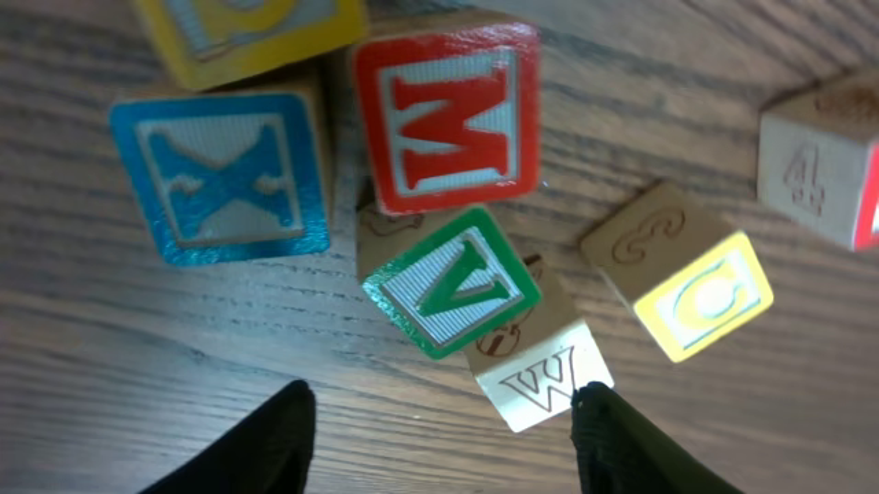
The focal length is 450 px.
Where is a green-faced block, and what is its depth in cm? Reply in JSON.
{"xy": [447, 280], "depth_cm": 9.2}
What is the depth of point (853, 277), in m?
0.161
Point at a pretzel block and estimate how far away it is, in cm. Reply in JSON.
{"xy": [673, 255], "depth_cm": 10.6}
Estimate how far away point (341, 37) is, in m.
0.067
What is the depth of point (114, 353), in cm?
12.5
